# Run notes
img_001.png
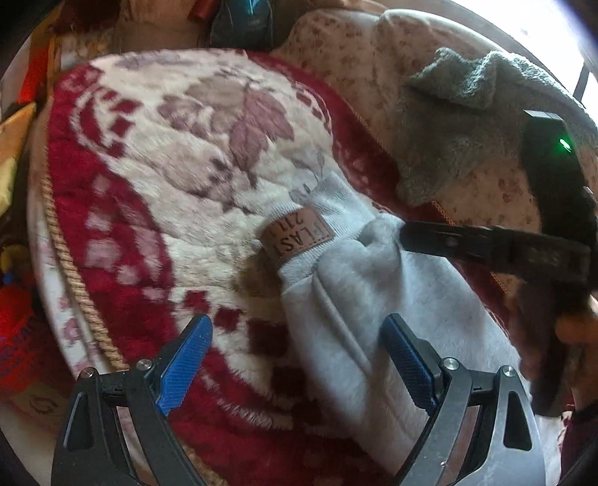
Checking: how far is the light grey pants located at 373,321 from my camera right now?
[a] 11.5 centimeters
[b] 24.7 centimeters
[a]
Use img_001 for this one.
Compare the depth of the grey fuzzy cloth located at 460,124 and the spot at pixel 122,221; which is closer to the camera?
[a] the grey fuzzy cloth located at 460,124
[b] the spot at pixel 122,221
[b]
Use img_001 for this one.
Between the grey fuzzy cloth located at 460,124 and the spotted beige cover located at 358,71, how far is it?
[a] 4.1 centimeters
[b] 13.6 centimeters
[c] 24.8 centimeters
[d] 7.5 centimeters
[c]
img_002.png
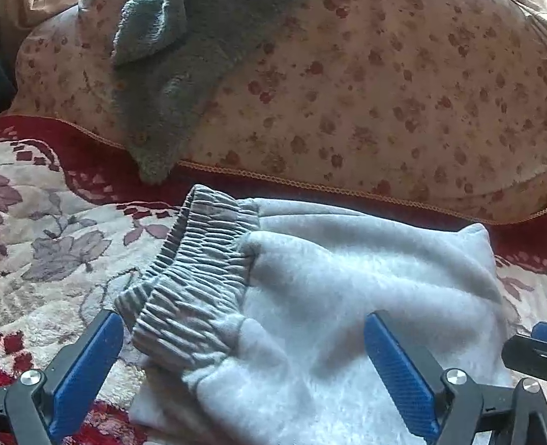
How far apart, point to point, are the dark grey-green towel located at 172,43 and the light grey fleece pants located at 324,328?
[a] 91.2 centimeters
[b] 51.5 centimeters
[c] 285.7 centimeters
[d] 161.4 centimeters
[b]
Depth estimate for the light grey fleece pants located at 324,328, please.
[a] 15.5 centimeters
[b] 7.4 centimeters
[a]
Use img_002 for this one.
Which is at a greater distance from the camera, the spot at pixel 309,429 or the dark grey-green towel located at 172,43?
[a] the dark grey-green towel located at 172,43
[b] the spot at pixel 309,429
[a]
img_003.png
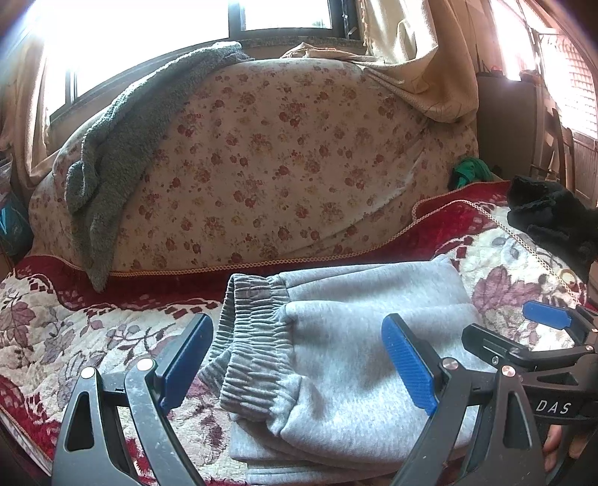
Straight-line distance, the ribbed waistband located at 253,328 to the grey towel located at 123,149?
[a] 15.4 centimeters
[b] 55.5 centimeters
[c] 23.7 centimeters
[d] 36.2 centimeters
[b]
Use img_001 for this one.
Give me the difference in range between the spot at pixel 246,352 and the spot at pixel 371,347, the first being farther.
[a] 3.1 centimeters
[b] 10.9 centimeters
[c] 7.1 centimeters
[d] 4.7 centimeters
[a]
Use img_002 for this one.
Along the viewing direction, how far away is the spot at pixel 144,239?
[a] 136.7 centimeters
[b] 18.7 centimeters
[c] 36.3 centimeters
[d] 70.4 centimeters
[c]
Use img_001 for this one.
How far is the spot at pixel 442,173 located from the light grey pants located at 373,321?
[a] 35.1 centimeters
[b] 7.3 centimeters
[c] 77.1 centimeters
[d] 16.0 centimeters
[a]
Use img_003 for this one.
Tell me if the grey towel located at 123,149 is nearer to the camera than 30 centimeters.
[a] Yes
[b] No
[b]
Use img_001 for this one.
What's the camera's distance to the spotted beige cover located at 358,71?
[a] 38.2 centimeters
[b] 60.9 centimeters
[a]
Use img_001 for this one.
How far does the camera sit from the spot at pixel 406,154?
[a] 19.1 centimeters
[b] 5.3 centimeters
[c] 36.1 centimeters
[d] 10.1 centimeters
[c]
